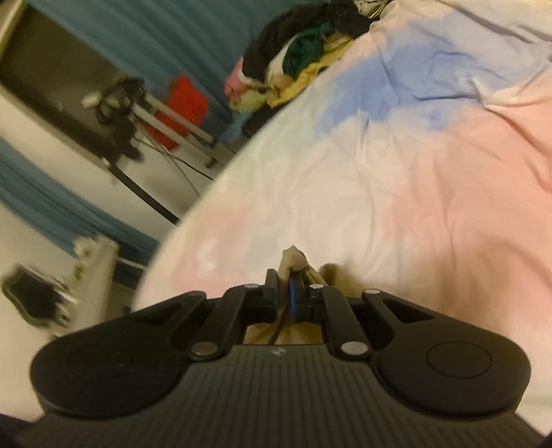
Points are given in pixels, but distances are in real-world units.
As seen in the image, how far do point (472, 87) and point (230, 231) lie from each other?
1.282 feet

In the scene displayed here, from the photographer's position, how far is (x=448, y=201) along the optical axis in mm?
184

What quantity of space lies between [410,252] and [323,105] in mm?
264

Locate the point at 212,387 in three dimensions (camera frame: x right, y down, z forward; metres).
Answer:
(-0.014, 0.037, 0.043)

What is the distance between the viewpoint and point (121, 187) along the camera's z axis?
146.2 centimetres

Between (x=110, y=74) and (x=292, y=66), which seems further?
(x=110, y=74)

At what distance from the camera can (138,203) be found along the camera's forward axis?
1554 millimetres

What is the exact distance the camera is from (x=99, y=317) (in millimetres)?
1011

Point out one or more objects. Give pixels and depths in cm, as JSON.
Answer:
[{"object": "bedspread", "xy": [397, 179], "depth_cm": 23.2}]

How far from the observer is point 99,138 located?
52.60 inches

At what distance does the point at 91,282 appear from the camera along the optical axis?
3.679 ft

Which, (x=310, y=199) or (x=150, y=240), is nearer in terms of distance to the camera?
(x=310, y=199)

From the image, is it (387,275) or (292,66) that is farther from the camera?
(292,66)

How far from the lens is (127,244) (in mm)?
1566

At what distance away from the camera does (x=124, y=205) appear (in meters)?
1.527

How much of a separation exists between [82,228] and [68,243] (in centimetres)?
18.8

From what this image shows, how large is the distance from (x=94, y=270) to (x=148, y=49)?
1.266m

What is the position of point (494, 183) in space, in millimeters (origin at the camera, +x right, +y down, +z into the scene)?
(175, -24, 155)
